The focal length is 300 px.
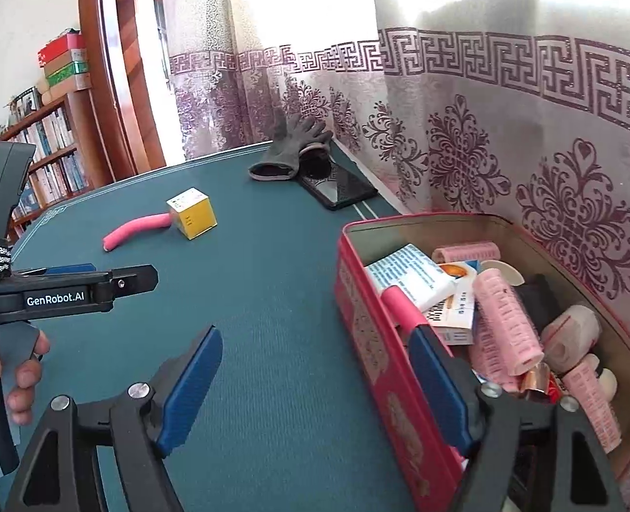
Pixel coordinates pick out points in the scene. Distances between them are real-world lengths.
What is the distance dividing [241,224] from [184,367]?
1.044 ft

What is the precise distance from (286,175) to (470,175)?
0.943ft

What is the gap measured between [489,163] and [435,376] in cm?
24.4

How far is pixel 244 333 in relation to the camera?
0.247 meters

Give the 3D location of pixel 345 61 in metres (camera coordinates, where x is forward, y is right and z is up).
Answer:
(0.395, 0.048, 0.301)

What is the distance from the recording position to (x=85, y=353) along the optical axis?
0.232m

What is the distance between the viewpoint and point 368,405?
18.2 cm

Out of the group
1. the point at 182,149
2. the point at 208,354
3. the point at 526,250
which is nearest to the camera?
the point at 208,354

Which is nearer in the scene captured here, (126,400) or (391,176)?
(126,400)

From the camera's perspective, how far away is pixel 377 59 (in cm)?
36.3

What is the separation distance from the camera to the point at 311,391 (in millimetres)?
198

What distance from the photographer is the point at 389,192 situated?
16.65 inches

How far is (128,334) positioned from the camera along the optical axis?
253 millimetres

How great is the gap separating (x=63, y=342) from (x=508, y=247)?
49.1cm

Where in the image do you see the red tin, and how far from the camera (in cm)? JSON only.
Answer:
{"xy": [370, 346], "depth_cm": 17.5}

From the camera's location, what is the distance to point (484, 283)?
17.6 centimetres

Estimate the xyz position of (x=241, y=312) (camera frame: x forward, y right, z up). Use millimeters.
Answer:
(267, -67, -52)

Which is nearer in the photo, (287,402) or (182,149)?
(287,402)
